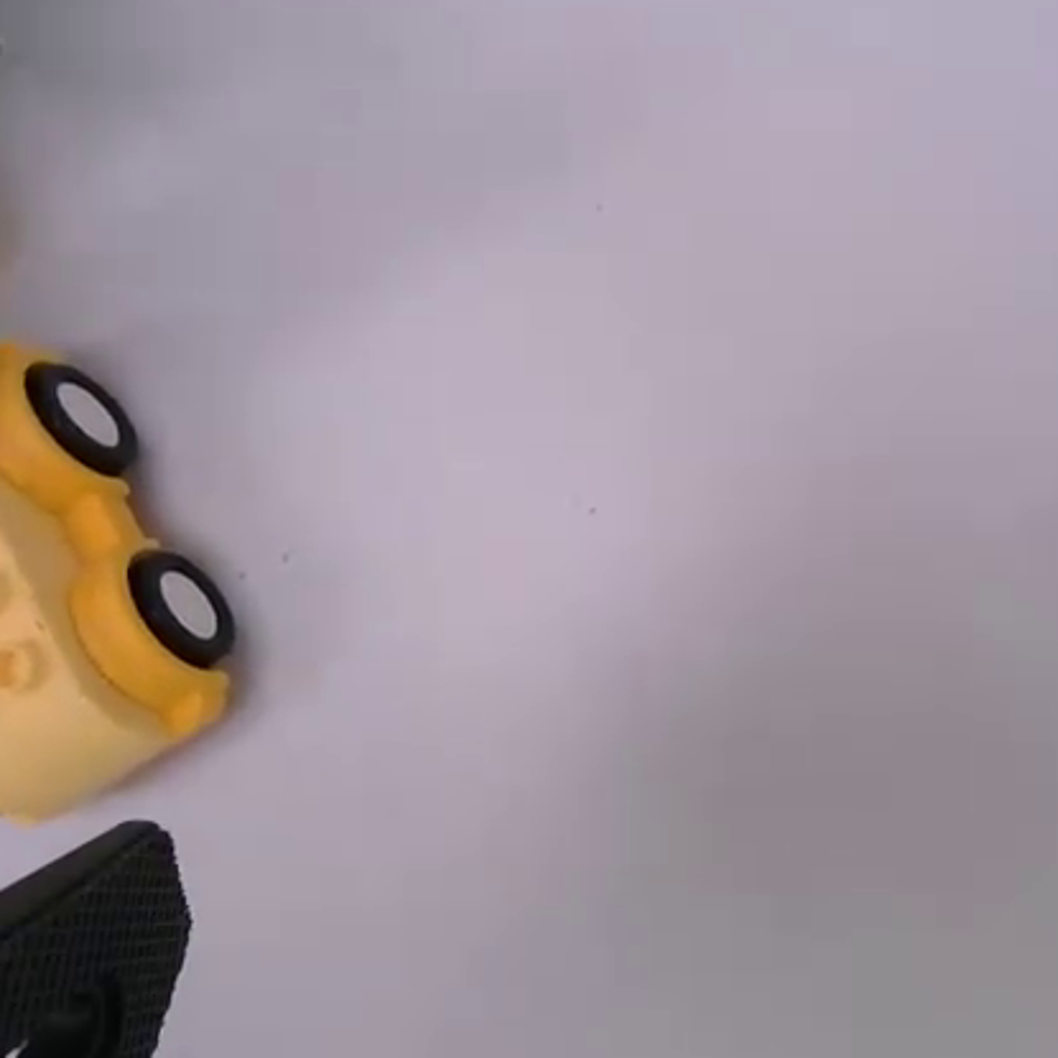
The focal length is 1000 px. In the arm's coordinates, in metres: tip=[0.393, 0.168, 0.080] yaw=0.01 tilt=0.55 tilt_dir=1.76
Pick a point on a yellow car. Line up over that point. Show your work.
Yellow car: pixel (54, 643)
Where the gripper would land: (719, 726)
Offset right in the image ≈ -0.124 m
Offset up in the image ≈ 0.018 m
Image right, in the arm's axes = (cos(yaw), sin(yaw)) = (cos(0.01), sin(0.01)) = (1.000, 0.010)
Image up, in the arm's axes = (-sin(yaw), cos(yaw)) = (-0.010, 1.000)
Move = offset right * image right + offset up * image up = -0.124 * (1.000, 0.010) + 0.018 * (-0.010, 1.000) = (-0.124, 0.017) m
Target = tip + move = (0.393, 0.168) + (-0.124, 0.017) = (0.269, 0.185) m
Distance to move = sqrt((-0.124)^2 + 0.017^2) = 0.125 m
Lined up before moving (within 0.02 m)? 0.125 >= 0.02, so no
